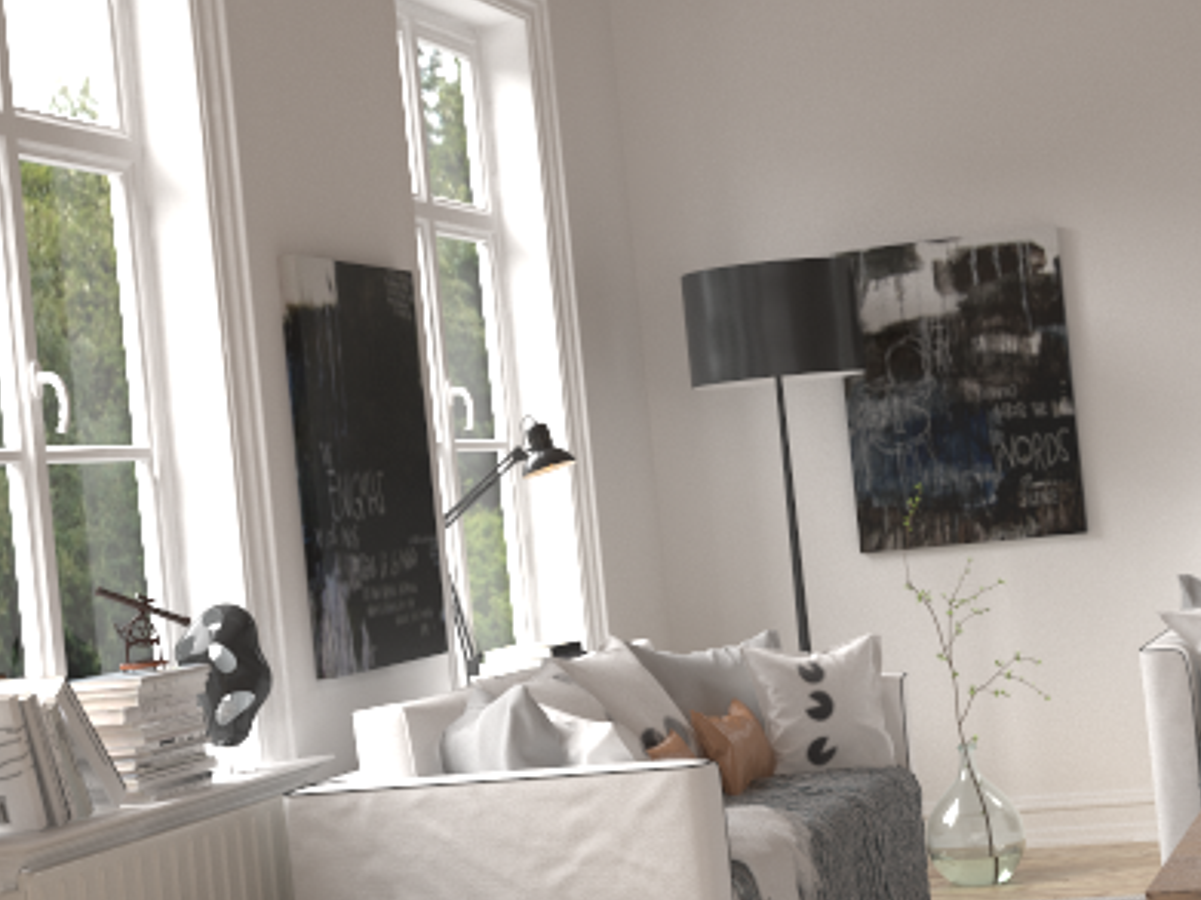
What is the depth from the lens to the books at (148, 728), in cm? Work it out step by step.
Edge pixels: (102, 729), (207, 731)
Real size across the line of sight ≈ 19.6 cm
Size in the image = √((207 − 102)² + (731 − 729)²) = 105 px
Focal length ≈ 2720 px
Depth = focal length × real size ÷ size in the image = 2720 × 19.6 ÷ 105 = 507.7 cm
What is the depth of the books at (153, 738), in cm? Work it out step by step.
Edge pixels: (103, 740), (207, 732)
Real size across the line of sight ≈ 19.6 cm
Size in the image = √((207 − 103)² + (740 − 732)²) = 104 px
Depth = focal length × real size ÷ size in the image = 2720 × 19.6 ÷ 104 = 512.6 cm
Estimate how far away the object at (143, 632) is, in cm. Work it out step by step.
Edge pixels: (95, 585), (159, 667)
Real size across the line of sight ≈ 19.7 cm
Size in the image = √((159 − 95)² + (667 − 585)²) = 104 px
Depth = focal length × real size ÷ size in the image = 2720 × 19.7 ÷ 104 = 515.2 cm
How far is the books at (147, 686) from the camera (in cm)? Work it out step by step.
Edge pixels: (69, 688), (210, 676)
Real size across the line of sight ≈ 26.6 cm
Size in the image = √((210 − 69)² + (688 − 676)²) = 142 px
Depth = focal length × real size ÷ size in the image = 2720 × 26.6 ÷ 142 = 509.5 cm
